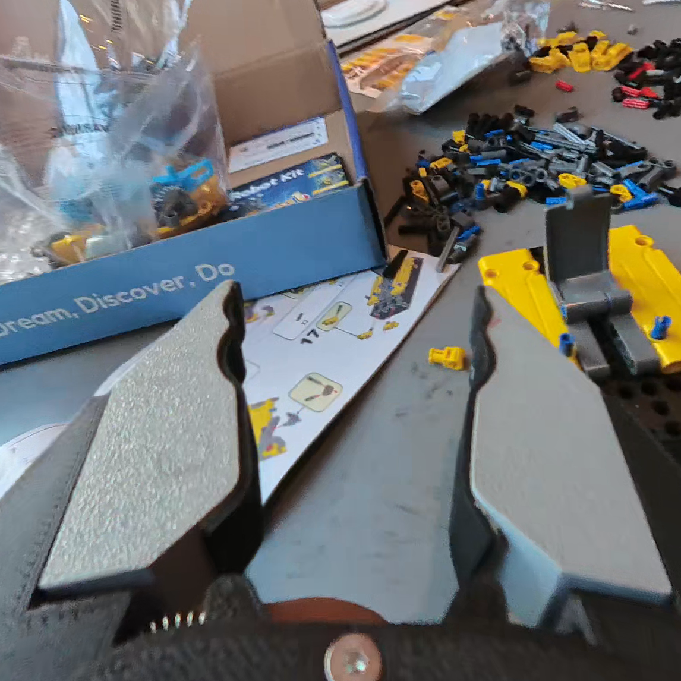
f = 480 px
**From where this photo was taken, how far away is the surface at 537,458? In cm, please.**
Around 7.7 centimeters

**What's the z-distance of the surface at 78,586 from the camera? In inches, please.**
Around 2.5 inches

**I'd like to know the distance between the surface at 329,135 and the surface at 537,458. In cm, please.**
Around 37.4 centimeters

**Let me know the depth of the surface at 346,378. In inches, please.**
Around 8.9 inches

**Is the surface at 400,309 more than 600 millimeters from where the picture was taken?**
No

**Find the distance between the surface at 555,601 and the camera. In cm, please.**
Around 6.2 centimeters

